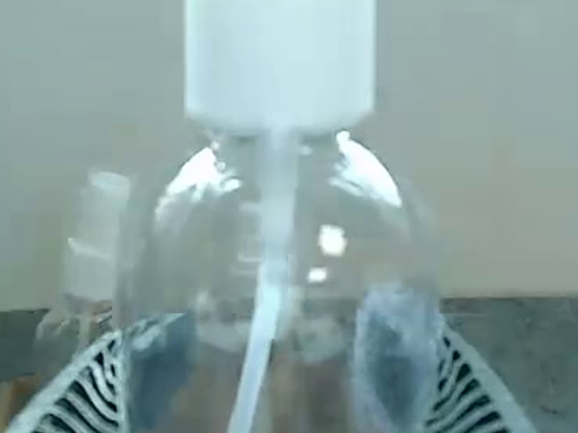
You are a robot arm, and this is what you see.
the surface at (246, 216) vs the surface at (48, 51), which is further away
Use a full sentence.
Between the surface at (246, 216) and the surface at (48, 51), the greater distance from the camera belongs to the surface at (48, 51).

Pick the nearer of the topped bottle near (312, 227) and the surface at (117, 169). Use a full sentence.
Comparing the topped bottle near (312, 227) and the surface at (117, 169), the smaller distance from the camera belongs to the topped bottle near (312, 227).

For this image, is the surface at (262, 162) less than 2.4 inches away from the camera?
no

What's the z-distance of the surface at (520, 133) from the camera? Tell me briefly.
The surface at (520, 133) is at a depth of 15.8 inches.

